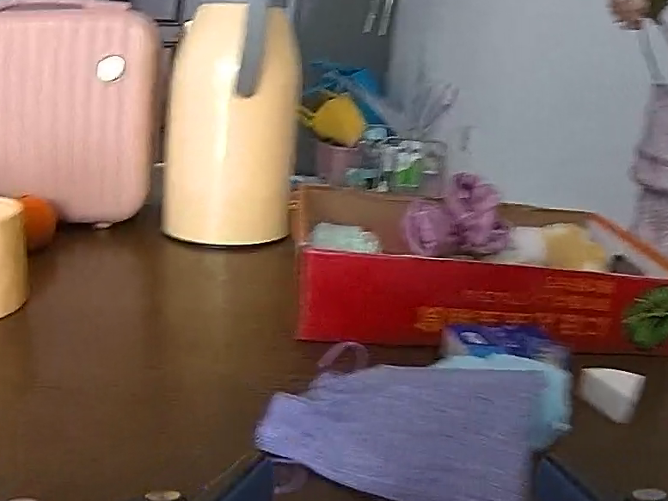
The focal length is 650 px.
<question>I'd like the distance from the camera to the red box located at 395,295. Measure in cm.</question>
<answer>Approximately 45.8 cm</answer>
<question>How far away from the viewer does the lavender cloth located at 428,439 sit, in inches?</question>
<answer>Approximately 12.2 in</answer>
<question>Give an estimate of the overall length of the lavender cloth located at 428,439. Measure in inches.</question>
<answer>Approximately 5.5 in</answer>
